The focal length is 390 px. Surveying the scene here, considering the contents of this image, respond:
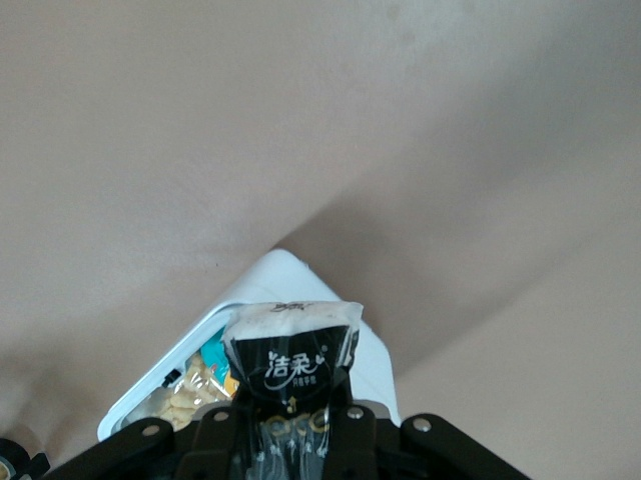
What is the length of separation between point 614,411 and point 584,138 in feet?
0.800

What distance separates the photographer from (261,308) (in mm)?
137

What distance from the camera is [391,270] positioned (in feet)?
1.047

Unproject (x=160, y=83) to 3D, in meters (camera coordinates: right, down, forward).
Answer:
(-0.124, -0.121, 0.293)

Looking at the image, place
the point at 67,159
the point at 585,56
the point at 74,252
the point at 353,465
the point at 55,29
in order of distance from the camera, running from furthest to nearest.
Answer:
1. the point at 74,252
2. the point at 67,159
3. the point at 55,29
4. the point at 585,56
5. the point at 353,465

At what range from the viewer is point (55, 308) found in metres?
0.361

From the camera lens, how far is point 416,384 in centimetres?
34.9

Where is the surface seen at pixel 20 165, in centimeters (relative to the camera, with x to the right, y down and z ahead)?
(-25.3, -6.4, 32.2)

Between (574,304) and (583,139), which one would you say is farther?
(574,304)

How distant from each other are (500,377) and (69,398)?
421 millimetres

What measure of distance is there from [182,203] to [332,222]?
124 mm

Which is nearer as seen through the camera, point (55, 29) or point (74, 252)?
point (55, 29)

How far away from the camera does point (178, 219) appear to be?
323 mm

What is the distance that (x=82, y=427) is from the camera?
40.2 centimetres

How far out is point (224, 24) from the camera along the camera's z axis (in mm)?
278

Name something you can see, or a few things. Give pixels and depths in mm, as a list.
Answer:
- black shiny wrapper (290, 361): 121 mm

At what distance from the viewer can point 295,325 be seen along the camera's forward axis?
0.410 ft

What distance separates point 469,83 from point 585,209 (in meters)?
0.131
